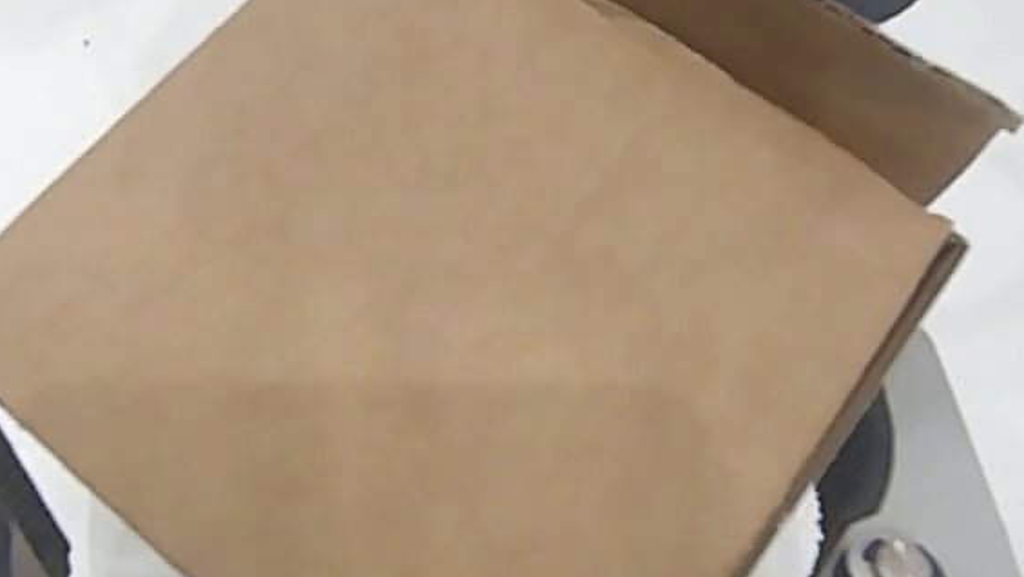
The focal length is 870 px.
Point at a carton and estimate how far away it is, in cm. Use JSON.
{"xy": [450, 334], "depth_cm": 9.3}
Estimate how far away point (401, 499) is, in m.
0.09
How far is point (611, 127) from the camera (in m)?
0.10
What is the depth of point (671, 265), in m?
0.10
